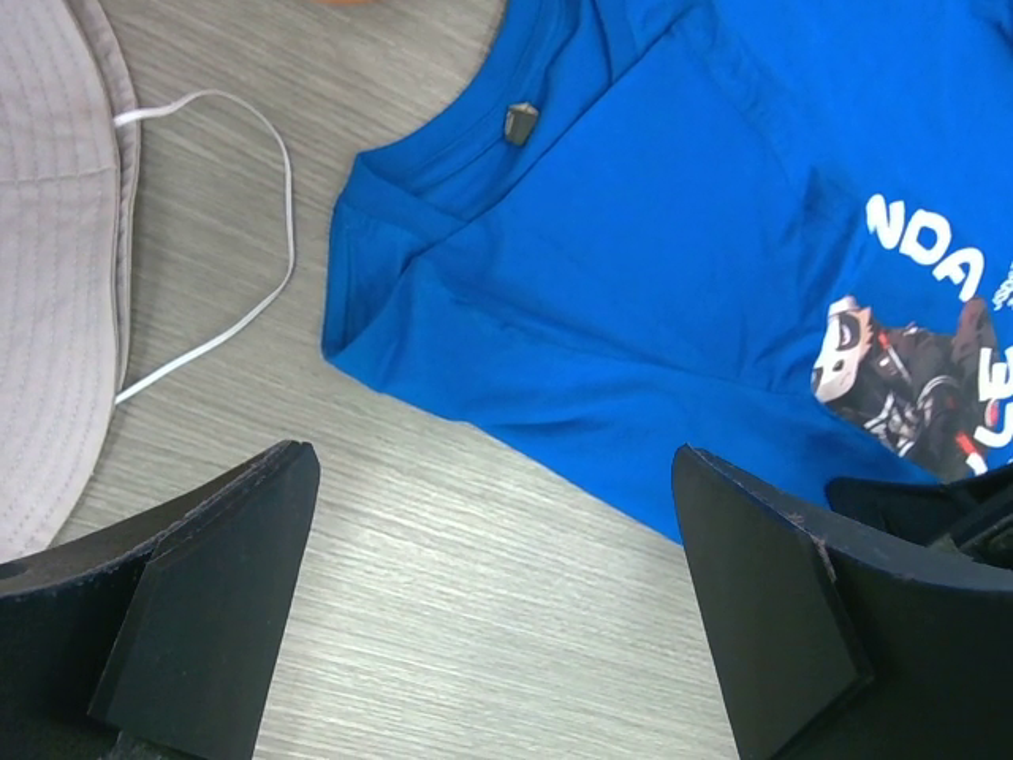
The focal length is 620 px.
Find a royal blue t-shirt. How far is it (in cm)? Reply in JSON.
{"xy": [687, 269], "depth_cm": 31.2}
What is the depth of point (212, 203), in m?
0.264
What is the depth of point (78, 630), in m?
0.065
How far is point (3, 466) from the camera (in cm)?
24.3
